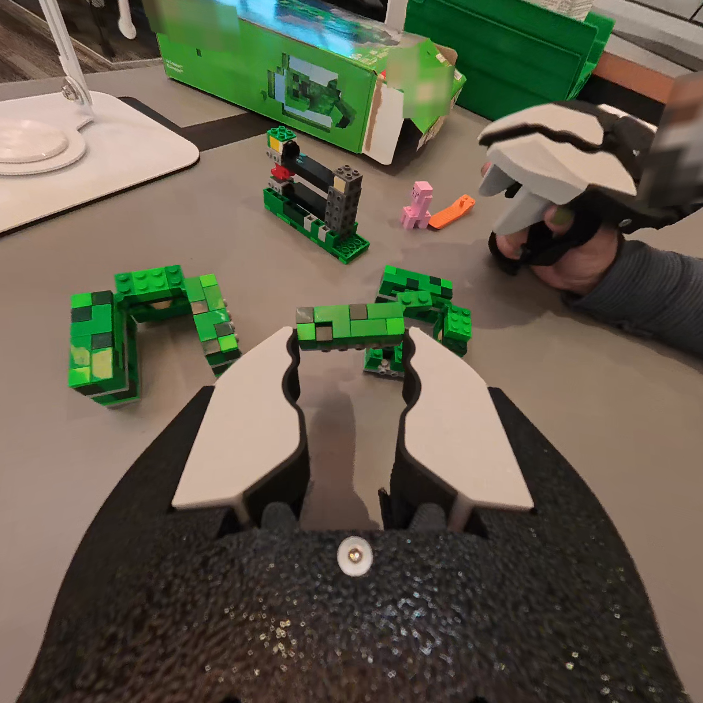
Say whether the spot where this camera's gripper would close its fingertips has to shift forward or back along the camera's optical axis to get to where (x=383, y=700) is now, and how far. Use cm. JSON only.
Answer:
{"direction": "back", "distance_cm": 10.8}

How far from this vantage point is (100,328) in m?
0.137

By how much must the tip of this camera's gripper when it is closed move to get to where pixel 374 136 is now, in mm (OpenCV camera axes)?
(25, -222, 173)

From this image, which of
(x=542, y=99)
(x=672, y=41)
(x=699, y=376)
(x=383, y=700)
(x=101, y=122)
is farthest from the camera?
(x=672, y=41)

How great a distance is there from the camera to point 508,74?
44.8 centimetres

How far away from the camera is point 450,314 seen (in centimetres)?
19.7

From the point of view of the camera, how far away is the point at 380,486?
0.512 feet

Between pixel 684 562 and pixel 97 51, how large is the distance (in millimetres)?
3183

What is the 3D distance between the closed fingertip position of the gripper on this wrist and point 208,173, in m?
0.245

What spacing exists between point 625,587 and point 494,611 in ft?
0.083

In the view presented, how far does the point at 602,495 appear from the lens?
176 millimetres

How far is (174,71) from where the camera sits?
354 mm

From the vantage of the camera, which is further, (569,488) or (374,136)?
(374,136)

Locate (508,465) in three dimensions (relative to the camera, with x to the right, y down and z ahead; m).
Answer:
(0.037, 0.027, 0.069)

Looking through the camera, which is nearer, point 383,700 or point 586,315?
point 383,700

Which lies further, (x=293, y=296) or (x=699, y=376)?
(x=699, y=376)

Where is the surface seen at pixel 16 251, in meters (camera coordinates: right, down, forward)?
(-0.218, -0.065, 0.192)

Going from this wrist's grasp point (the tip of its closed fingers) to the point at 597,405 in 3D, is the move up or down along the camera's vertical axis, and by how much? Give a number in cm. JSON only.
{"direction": "down", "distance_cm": 4.8}

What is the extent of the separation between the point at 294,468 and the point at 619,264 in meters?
0.288

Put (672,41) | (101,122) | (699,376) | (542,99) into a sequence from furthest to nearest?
1. (672,41)
2. (542,99)
3. (101,122)
4. (699,376)

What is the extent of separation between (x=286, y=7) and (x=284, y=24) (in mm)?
70

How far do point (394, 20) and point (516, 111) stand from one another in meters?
3.720

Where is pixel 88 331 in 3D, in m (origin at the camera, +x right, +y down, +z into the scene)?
(-0.121, -0.009, 0.136)

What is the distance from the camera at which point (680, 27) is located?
237.4 centimetres

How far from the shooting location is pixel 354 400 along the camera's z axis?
18.0 centimetres

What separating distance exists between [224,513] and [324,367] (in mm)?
131

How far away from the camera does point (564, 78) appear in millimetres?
417
